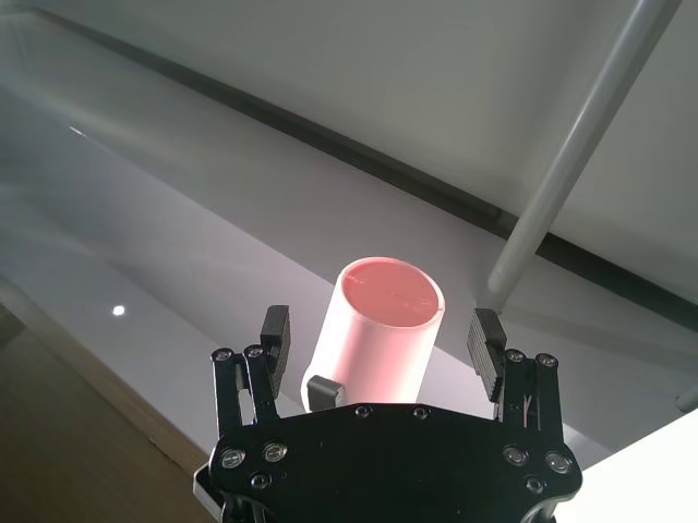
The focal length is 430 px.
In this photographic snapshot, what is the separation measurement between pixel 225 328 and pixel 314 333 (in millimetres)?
371

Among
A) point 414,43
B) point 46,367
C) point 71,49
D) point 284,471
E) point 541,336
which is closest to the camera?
point 284,471

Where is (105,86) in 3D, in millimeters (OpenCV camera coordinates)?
(-725, -530, 1254)

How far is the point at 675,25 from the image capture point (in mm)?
594

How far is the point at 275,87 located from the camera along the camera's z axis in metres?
1.116

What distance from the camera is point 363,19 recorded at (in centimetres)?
86.0

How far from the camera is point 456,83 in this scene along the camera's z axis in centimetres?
81.0

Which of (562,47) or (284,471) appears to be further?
(562,47)

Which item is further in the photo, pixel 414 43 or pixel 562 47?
pixel 414 43

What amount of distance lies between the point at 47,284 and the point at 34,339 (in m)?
0.185

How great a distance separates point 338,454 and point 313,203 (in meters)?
0.882

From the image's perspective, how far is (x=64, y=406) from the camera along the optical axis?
1213mm

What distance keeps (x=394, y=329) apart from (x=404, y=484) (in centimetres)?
9.9

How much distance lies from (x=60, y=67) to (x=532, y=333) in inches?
60.14

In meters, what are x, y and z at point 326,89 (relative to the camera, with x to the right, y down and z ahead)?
(-0.059, -0.419, 1.017)

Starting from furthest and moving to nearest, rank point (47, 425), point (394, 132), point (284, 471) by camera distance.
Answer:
1. point (47, 425)
2. point (394, 132)
3. point (284, 471)

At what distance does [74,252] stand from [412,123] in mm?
1255

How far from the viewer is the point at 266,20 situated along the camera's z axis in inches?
39.83

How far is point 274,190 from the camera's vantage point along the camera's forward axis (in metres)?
0.984

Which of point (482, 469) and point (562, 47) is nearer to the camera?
point (482, 469)

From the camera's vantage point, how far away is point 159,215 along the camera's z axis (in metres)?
1.043

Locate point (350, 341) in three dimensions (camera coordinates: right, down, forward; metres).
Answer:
(0.000, 0.036, 0.204)

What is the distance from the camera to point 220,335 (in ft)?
3.993
